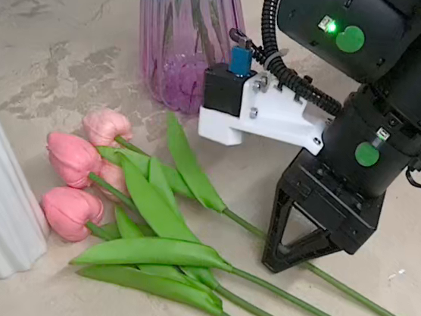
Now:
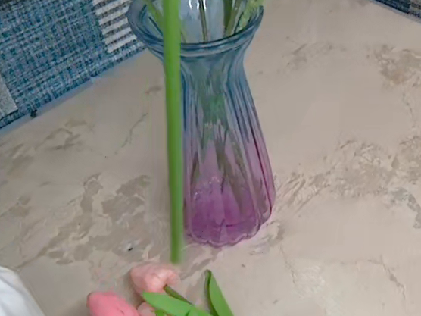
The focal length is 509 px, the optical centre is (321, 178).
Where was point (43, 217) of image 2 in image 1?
[4, 75]
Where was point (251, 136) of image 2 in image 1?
out of view
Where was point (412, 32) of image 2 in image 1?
out of view
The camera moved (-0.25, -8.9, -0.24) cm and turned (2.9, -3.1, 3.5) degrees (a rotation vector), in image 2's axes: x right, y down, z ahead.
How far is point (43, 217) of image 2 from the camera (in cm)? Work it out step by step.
Same point in image 1: (4, 75)
Lens distortion: small, but non-square pixels can throw off triangulation
Depth ≈ 52.7 cm
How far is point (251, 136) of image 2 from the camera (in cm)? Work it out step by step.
Same point in image 1: out of view, so can't triangulate
Depth ≈ 45.2 cm
